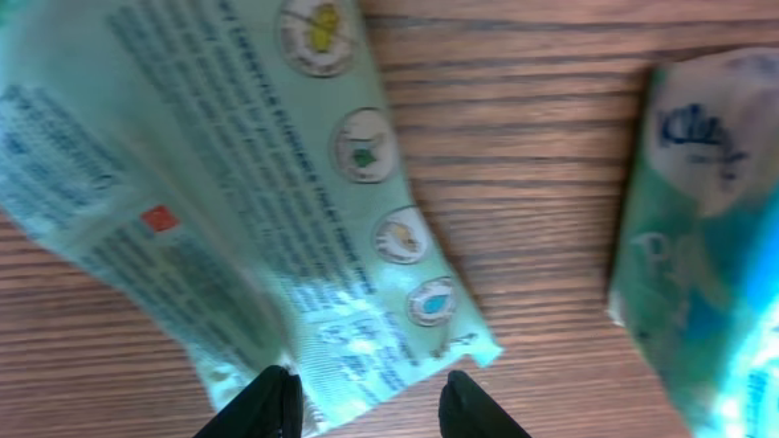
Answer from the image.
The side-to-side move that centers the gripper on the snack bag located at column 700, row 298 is 68 millimetres right.
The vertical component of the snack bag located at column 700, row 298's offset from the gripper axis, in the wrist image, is 24 millimetres up.
